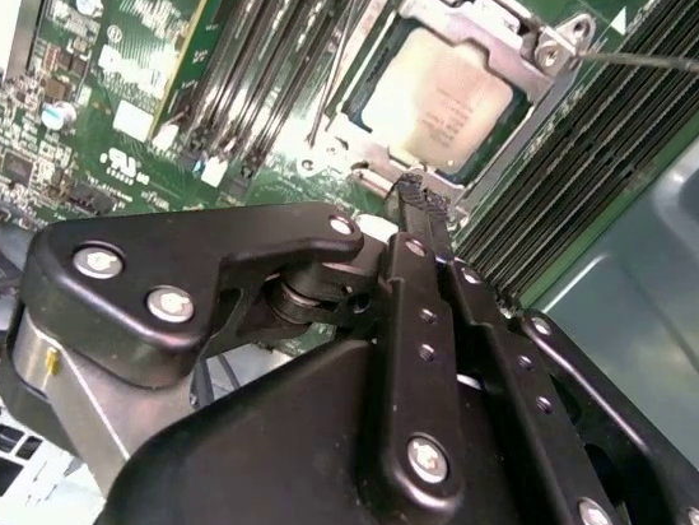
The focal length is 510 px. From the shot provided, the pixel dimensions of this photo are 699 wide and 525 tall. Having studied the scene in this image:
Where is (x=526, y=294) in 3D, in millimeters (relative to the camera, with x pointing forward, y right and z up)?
(222, 79, -14)

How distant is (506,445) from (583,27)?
0.491 feet

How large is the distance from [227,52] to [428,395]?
14.9 centimetres

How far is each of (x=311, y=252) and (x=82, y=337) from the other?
47 mm

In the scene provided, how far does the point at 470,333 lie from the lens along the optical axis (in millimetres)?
104

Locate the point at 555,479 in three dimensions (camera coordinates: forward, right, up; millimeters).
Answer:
(68, 28, -30)

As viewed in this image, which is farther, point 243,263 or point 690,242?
point 690,242

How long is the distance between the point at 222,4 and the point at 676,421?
0.184m

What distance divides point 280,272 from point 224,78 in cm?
10.3

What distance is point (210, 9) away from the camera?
0.489 ft

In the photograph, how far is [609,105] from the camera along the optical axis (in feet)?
0.584

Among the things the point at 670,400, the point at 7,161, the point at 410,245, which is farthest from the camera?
the point at 7,161

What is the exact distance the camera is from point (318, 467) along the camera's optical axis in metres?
0.063

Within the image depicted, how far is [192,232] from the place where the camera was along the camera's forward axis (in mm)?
87

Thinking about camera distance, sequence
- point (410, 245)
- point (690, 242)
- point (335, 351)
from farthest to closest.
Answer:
point (690, 242), point (410, 245), point (335, 351)

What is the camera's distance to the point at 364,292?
0.379 ft

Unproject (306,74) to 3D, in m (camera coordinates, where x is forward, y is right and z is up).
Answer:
(0.180, -0.015, 0.067)

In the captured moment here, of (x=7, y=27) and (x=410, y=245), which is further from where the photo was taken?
(x=7, y=27)

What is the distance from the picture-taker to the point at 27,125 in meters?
0.202

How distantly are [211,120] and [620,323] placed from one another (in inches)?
6.59

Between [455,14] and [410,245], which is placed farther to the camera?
[455,14]

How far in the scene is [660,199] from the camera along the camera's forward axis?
0.189m

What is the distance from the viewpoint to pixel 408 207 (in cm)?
14.8
